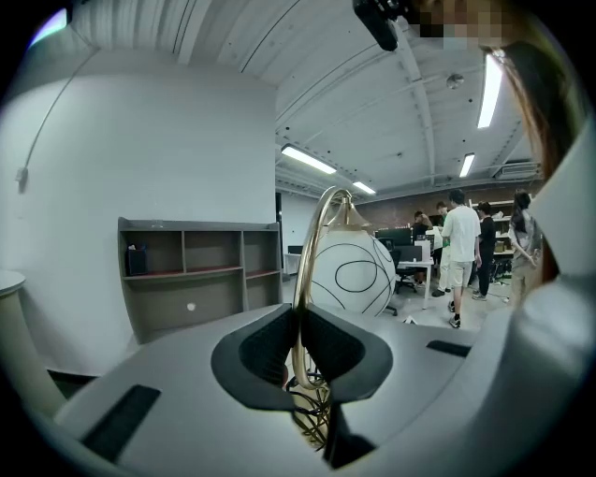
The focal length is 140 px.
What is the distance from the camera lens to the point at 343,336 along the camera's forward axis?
6.6cm

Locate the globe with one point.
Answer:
[351,275]

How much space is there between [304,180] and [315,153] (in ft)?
2.935

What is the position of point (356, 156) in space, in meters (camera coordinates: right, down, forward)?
(1.254, -1.765, 2.665)

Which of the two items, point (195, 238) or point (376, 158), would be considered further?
point (376, 158)

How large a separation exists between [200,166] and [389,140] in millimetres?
2998

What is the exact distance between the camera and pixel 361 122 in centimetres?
168.4

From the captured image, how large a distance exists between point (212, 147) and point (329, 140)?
216.9 centimetres

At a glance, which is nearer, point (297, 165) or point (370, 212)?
point (297, 165)

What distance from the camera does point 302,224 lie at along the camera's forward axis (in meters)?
4.587

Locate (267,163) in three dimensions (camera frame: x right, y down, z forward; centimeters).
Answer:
(-23.6, -57.8, 99.0)

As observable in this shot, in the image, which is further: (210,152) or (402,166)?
(402,166)

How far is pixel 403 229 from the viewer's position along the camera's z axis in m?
1.956

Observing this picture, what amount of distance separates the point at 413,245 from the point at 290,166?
282.0 cm

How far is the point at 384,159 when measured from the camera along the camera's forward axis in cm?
269.4

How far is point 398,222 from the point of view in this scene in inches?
174.39

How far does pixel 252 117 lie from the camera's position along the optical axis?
0.898 meters

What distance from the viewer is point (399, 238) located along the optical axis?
1.983 meters
